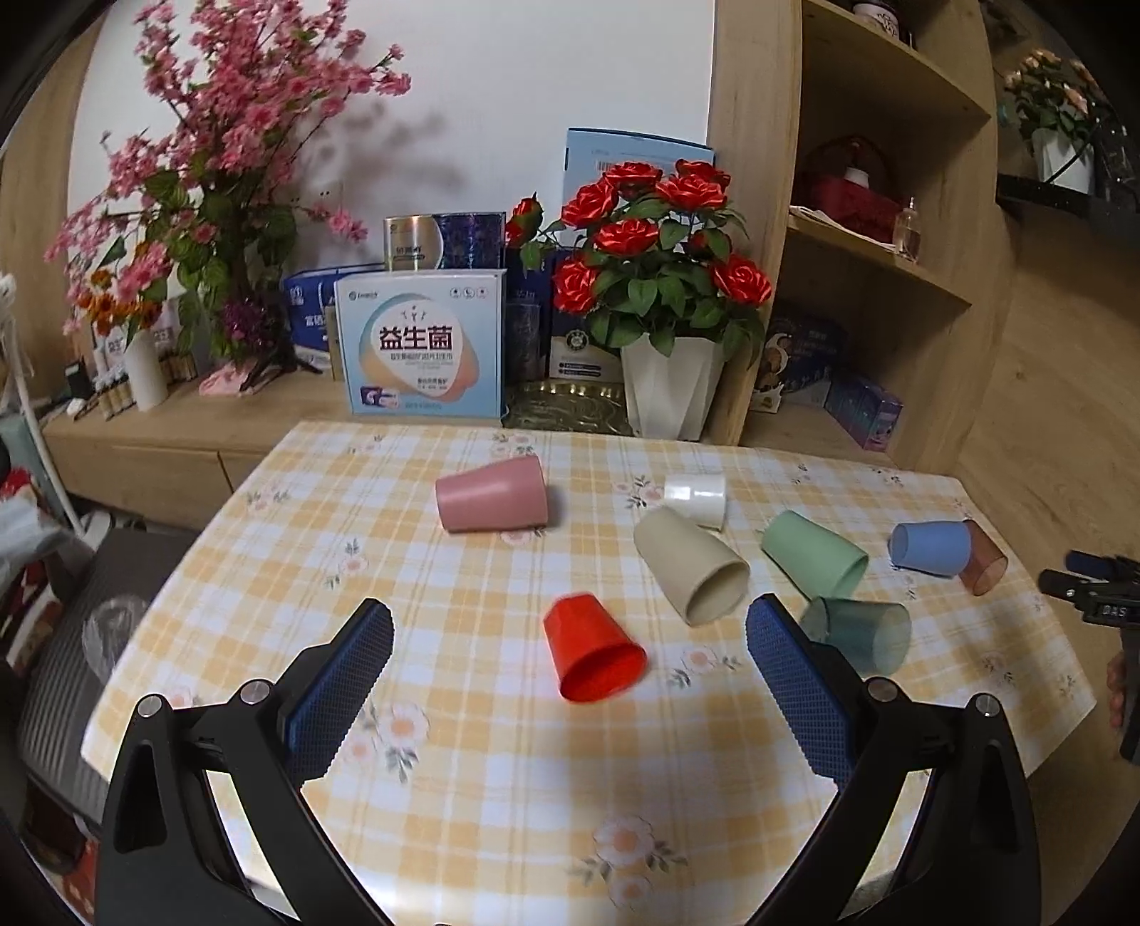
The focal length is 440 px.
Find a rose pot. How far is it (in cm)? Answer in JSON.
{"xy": [667, 390], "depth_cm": 60.5}
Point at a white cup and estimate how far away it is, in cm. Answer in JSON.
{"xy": [698, 496], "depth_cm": 44.3}
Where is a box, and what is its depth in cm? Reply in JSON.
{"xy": [421, 335], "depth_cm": 63.0}
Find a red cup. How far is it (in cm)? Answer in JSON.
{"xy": [588, 677], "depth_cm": 31.1}
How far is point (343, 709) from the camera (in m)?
0.078
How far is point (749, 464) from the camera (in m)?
0.602
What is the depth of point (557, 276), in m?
0.536
